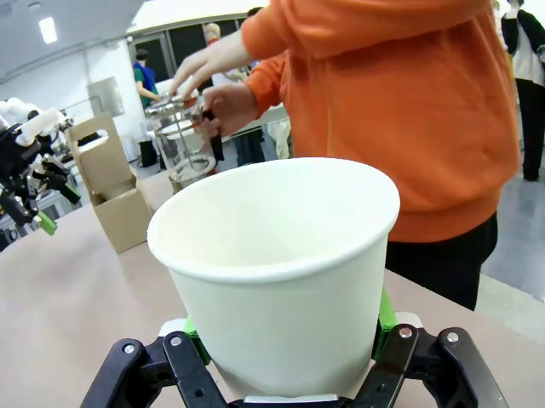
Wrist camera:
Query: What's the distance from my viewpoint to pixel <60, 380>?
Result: From where the picture was taken, pixel <60, 380> is about 24.1cm away.
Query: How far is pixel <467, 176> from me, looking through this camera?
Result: In camera coordinates, pixel <467, 176> has a depth of 29.6cm.
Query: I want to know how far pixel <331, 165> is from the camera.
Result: Seen from the camera, pixel <331, 165> lies at a depth of 12.9cm.
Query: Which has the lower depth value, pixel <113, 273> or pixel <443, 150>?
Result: Between pixel <113, 273> and pixel <443, 150>, the one that comes first in depth is pixel <443, 150>.
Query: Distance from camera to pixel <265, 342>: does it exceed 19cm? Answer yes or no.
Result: No.
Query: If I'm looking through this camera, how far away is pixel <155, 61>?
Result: Pixel <155, 61> is at a depth of 504.3cm.
